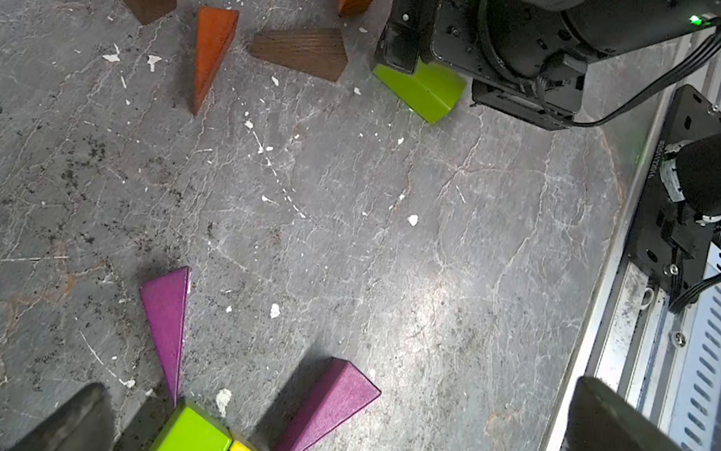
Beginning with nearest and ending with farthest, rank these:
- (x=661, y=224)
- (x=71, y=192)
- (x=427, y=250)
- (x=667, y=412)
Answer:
(x=71, y=192) < (x=427, y=250) < (x=667, y=412) < (x=661, y=224)

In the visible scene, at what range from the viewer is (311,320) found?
0.961 feet

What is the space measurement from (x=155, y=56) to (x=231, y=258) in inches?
5.22

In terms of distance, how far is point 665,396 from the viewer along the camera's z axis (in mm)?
382

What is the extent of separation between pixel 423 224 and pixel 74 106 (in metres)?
0.236

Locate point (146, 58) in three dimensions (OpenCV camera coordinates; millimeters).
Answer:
(-139, -102, 280)

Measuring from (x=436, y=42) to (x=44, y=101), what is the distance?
22.8 cm

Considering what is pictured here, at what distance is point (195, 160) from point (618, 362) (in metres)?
0.338

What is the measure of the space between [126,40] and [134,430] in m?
0.213

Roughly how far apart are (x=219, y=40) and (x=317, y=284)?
6.12 inches

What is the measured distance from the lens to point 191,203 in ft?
0.910

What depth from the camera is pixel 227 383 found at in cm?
27.1

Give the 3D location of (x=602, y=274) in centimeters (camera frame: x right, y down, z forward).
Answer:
(19.2, 3.4, 38.4)

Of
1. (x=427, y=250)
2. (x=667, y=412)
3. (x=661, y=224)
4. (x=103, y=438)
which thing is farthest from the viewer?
(x=661, y=224)

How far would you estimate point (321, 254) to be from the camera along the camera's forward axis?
0.302 meters

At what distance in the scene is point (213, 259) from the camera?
27.7cm

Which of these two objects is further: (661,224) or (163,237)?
(661,224)

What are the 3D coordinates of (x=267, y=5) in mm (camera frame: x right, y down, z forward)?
(-68, -152, 317)

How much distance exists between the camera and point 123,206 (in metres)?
0.263

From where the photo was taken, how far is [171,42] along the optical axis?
11.31 inches

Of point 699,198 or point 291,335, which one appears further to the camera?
point 699,198

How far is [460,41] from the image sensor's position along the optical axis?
0.233 metres

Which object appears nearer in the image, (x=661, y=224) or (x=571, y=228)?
(x=571, y=228)
